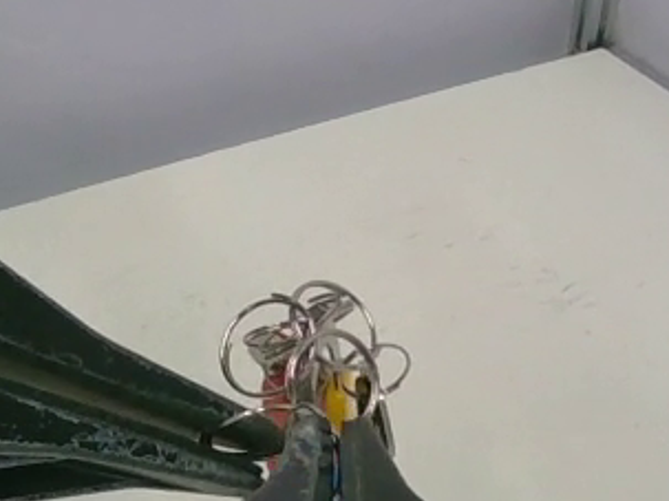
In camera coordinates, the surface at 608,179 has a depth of 0.641 m.
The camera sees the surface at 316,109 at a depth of 0.784 m.
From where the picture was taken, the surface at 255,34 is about 0.720 m away.
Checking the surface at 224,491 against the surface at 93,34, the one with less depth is the surface at 224,491.
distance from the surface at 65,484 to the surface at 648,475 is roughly 0.351 m
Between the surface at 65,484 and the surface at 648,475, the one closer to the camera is the surface at 65,484.
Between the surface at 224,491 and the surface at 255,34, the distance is 0.606 m.
